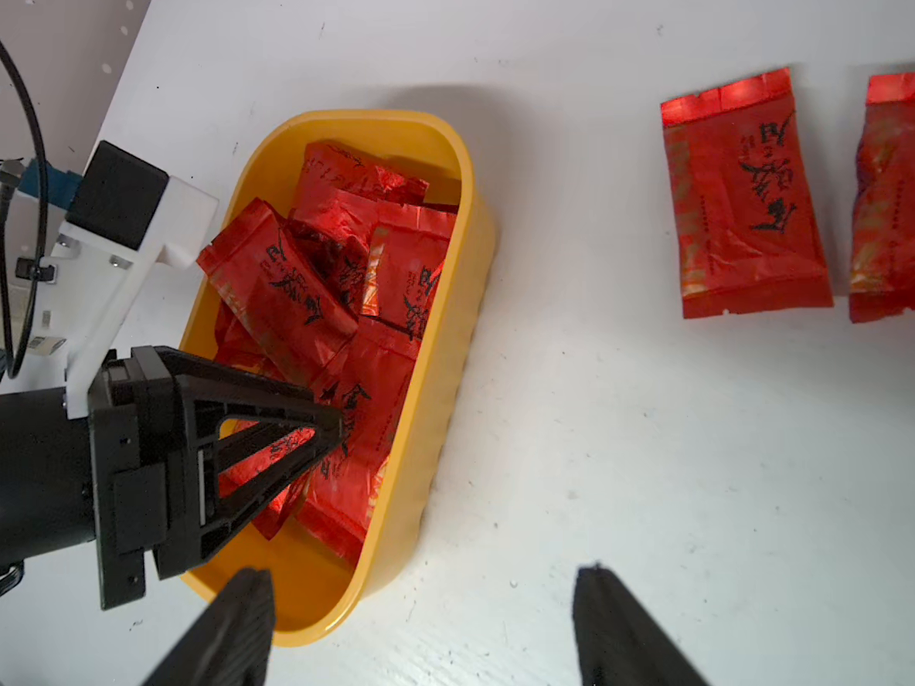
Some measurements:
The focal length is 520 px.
end effector tip to the shallow mustard-yellow plastic storage box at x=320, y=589 distance (centimeters): 19
